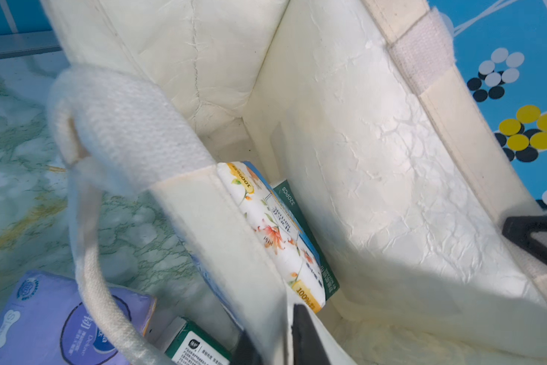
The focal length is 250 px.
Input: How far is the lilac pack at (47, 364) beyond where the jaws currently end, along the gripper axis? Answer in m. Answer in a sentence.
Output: To be level with the lilac pack at (47, 364), the gripper must still advance 0.038 meters.
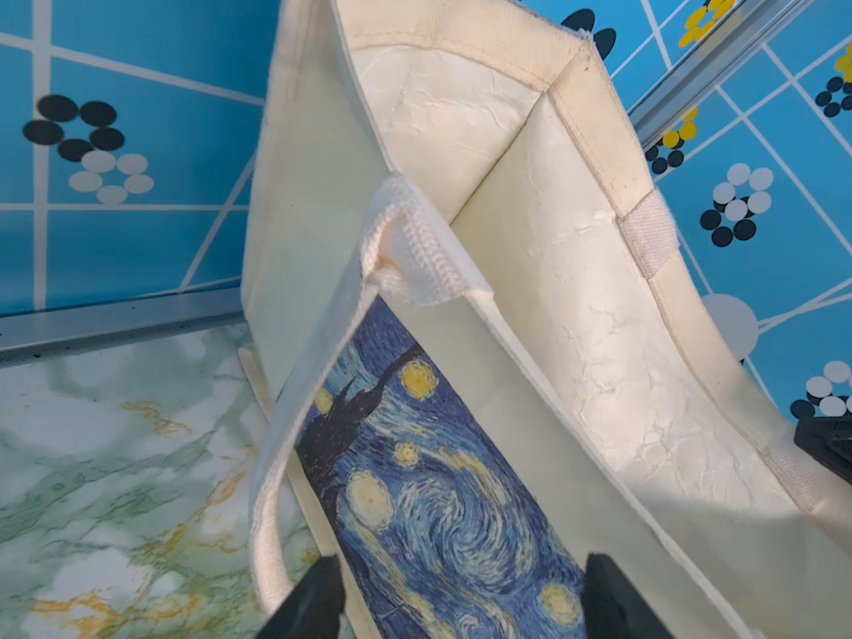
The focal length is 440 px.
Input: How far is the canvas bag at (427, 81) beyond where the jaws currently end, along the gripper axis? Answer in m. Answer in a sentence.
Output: To be level with the canvas bag at (427, 81), the gripper must still advance 0.160 meters.
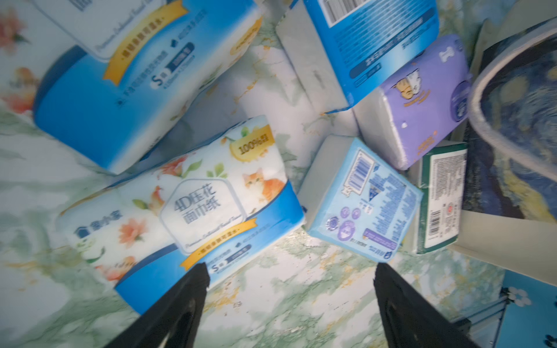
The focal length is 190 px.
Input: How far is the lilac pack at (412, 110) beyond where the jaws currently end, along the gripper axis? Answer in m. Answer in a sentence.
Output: To be level with the lilac pack at (412, 110), the gripper must still advance 0.141 meters.
